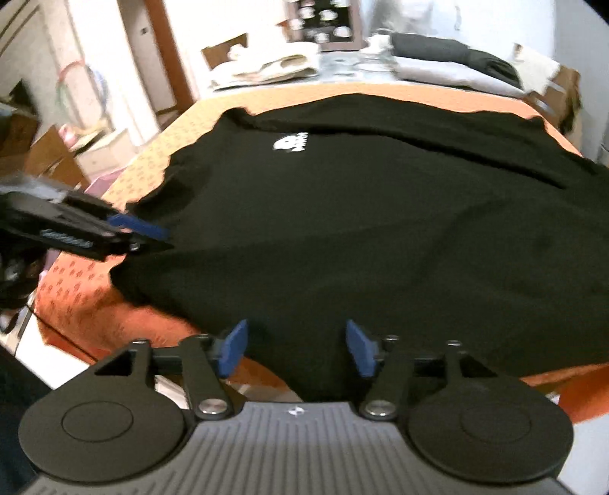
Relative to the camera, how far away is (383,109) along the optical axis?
0.348 m

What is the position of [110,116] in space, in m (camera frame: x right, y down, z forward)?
(-2.011, -1.510, 2.292)

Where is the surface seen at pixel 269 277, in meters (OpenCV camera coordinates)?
(-0.019, 0.014, 0.191)

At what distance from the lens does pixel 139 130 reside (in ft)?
8.161

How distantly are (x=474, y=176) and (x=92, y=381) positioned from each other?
0.320 m

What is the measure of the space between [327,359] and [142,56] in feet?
13.868

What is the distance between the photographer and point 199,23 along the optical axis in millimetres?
963

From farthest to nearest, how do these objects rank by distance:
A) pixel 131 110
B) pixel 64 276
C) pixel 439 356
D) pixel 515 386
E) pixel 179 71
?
pixel 179 71 → pixel 131 110 → pixel 64 276 → pixel 439 356 → pixel 515 386

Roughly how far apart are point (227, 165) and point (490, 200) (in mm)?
283

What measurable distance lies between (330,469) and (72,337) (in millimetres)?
294

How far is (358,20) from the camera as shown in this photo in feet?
2.447

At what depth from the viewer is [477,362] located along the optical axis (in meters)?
0.071

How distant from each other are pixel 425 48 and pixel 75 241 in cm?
80.1

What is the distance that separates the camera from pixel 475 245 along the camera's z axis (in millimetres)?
187

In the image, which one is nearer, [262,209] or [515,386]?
[515,386]

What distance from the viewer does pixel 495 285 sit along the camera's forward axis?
162 millimetres

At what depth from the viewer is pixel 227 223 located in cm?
24.0

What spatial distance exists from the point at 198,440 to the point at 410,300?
152 mm

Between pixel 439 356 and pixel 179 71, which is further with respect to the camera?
pixel 179 71

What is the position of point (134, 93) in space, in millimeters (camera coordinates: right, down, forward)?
(-1738, -1744, 2293)

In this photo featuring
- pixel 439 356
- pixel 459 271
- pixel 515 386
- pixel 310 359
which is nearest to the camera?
pixel 515 386

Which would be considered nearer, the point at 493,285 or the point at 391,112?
the point at 493,285

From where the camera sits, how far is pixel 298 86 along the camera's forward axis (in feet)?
1.742
